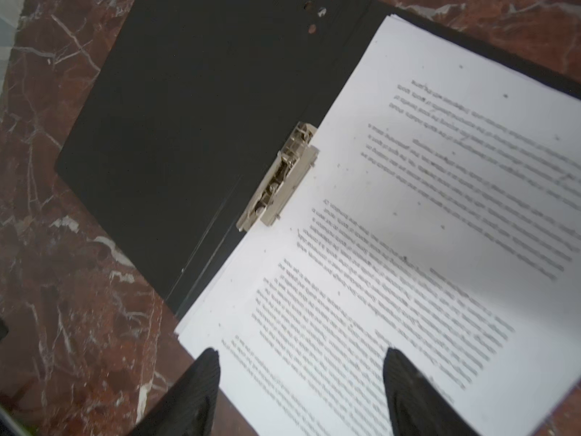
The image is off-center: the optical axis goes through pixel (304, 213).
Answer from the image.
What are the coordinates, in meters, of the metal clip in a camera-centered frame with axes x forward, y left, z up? (0.205, 0.004, 0.046)
